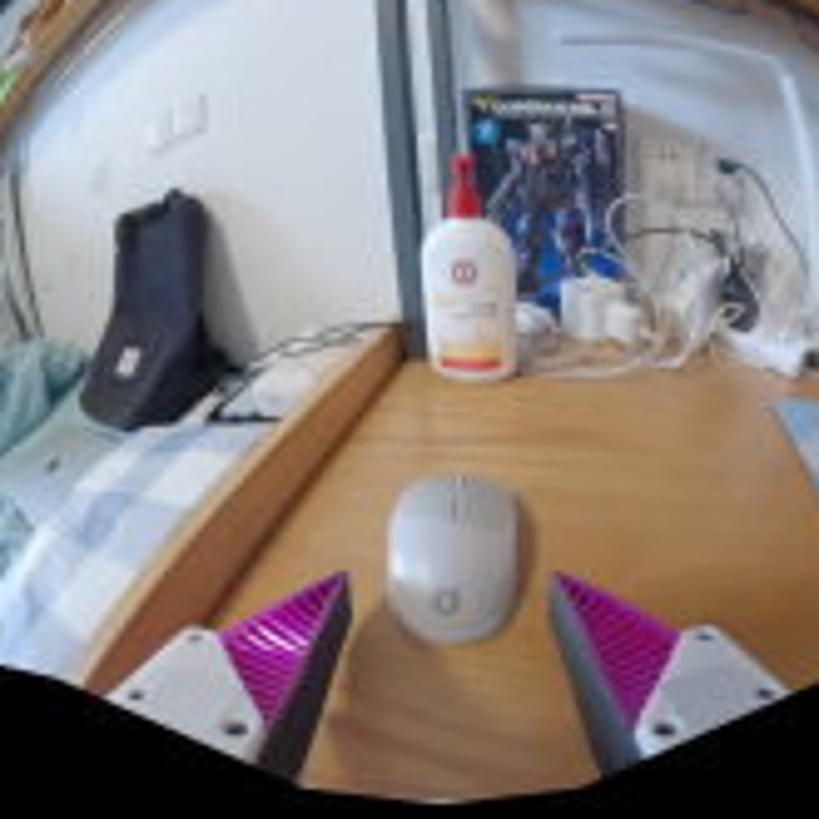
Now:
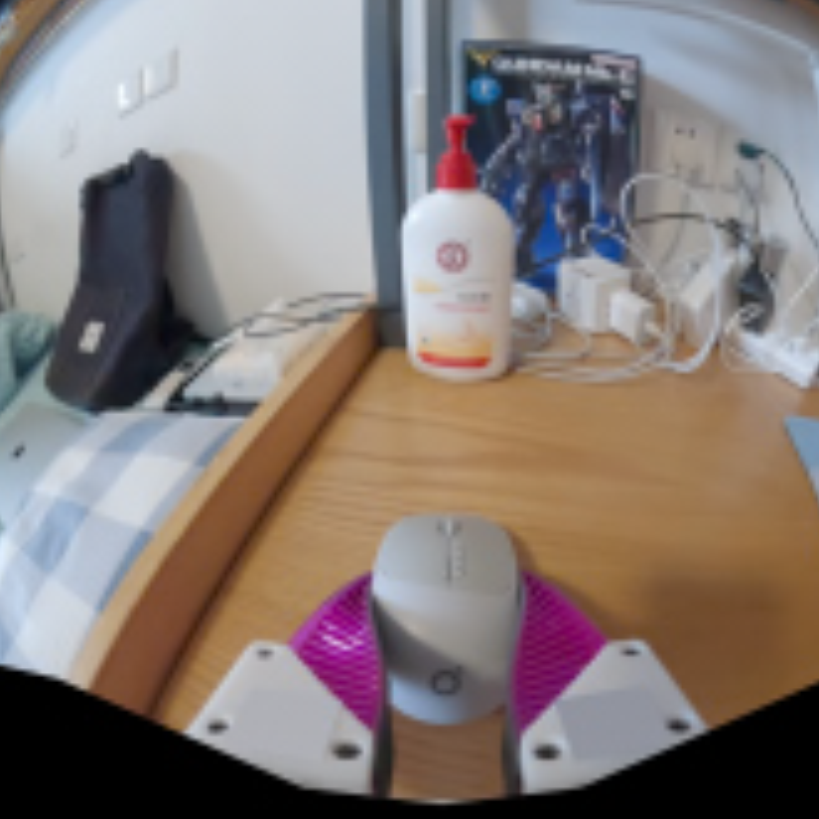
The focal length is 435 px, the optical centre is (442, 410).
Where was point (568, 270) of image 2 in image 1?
[568, 288]
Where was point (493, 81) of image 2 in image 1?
[494, 124]
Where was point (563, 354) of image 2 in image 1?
[566, 359]
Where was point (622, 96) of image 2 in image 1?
[606, 129]
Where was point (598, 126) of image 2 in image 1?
[586, 158]
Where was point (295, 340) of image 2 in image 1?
[326, 356]
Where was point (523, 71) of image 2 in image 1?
[518, 113]
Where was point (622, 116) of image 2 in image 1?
[607, 147]
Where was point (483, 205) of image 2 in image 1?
[489, 229]
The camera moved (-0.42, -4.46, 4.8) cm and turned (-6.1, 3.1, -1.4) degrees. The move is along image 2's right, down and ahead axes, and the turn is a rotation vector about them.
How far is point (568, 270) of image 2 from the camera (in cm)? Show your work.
Match in image 1: (568, 288)
Lens distortion: too large to triangulate
Estimated depth ≈ 41.3 cm
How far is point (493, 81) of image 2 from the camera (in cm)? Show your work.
Match in image 1: (494, 124)
Lens distortion: too large to triangulate
Estimated depth ≈ 34.8 cm
